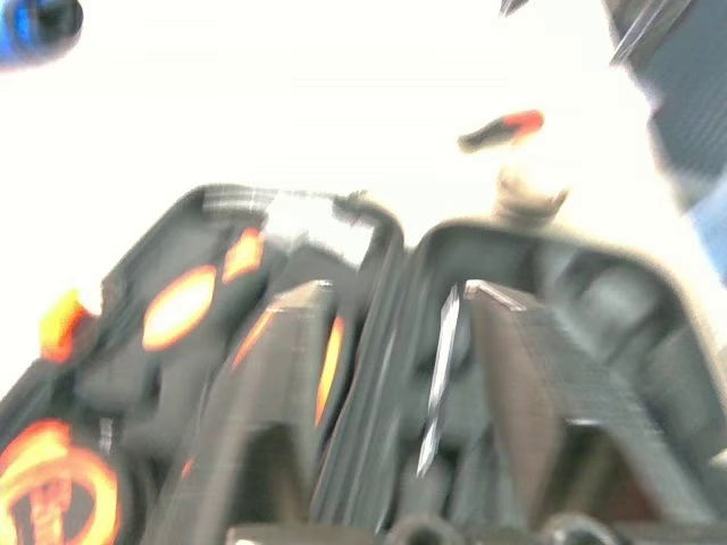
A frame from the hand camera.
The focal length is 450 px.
Find the depth of pixel column 69, row 372.
[a] 5 inches
[b] 4 inches
[c] 8 inches
[d] 2 inches
=> [c] 8 inches
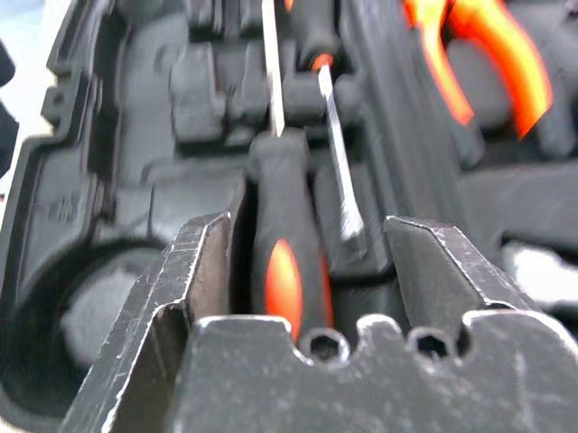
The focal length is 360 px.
Find the depth of pixel column 142, row 223. Report lengths in inches. Roughly is fine.
=> 5 inches
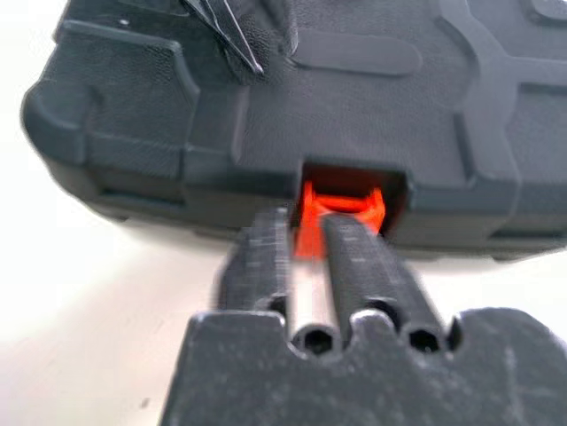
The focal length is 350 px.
Find the depth of pixel column 277, row 167.
[a] 3 inches
[b] 7 inches
[c] 4 inches
[d] 2 inches
=> [c] 4 inches
